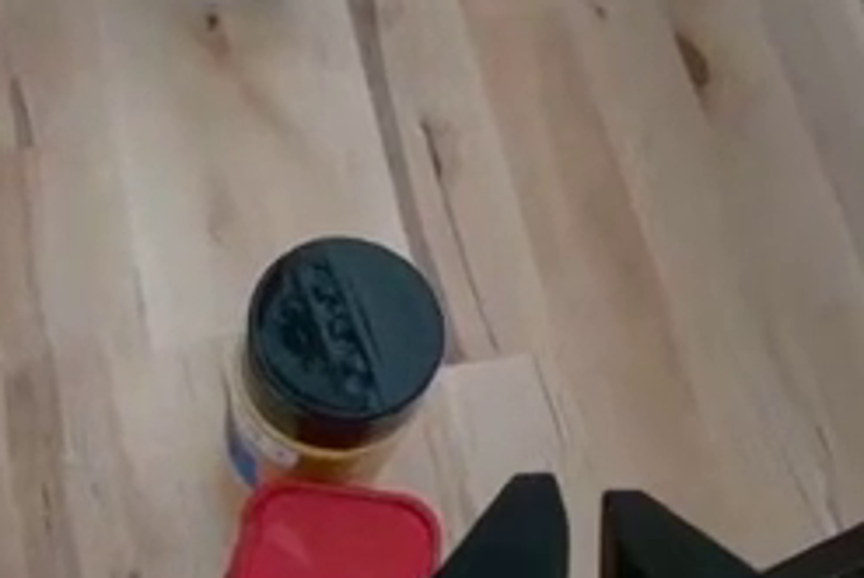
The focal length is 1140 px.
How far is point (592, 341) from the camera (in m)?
0.398
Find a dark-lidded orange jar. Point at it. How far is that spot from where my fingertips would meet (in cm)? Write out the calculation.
Where the fingertips would meet: pixel (586, 532), depth: about 10.9 cm
Dark-lidded orange jar: pixel (344, 348), depth: about 25.2 cm
Forward = object depth - fingertip depth = 25.2 - 10.9 = 14.3 cm
Right of the fingertips: about -4.0 cm
Down from the fingertips: about -1.6 cm
Distance = sqrt(forward^2 + right^2 + down^2) = sqrt(14.3^2 + (-4.0)^2 + (-1.6)^2) = 14.9 cm
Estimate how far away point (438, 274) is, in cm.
39.2
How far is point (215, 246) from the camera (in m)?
0.375
